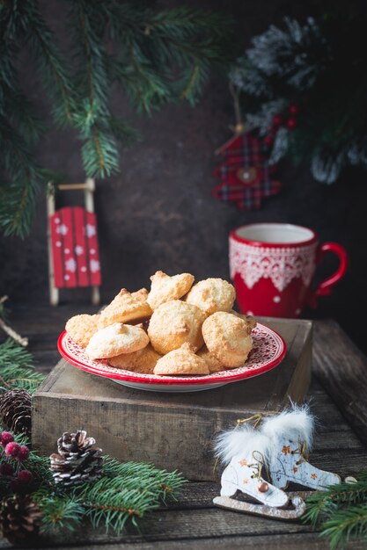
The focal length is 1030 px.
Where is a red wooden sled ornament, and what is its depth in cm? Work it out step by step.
Position in the image: (73, 245)
Endpoints: (56, 304), (74, 184)
Apparent size = sqrt((74 - 56)^2 + (304 - 184)^2) = 121 px
Physical size ≈ 14.4 cm
Depth = focal length * physical size / apparent size = 1030 * 14.4 / 121 = 122.6 cm
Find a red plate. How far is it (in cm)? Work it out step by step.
Position in the image: (154, 382)
Endpoints: (66, 359), (282, 358)
Apparent size = sqrt((282 - 66)^2 + (359 - 358)^2) = 216 px
Physical size ≈ 17.7 cm
Depth = focal length * physical size / apparent size = 1030 * 17.7 / 216 = 84.4 cm
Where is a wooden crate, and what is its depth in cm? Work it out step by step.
Position in the image: (166, 414)
Endpoints: (32, 430), (309, 382)
Apparent size = sqrt((309 - 32)^2 + (430 - 382)^2) = 281 px
Physical size ≈ 23.0 cm
Depth = focal length * physical size / apparent size = 1030 * 23.0 / 281 = 84.3 cm
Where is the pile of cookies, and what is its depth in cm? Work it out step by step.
Position in the image: (169, 328)
Endpoints: (67, 331), (255, 324)
Apparent size = sqrt((255 - 67)^2 + (331 - 324)^2) = 188 px
Physical size ≈ 15.5 cm
Depth = focal length * physical size / apparent size = 1030 * 15.5 / 188 = 84.9 cm
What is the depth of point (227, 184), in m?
1.236
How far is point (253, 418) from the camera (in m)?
0.821
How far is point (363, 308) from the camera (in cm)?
129.4
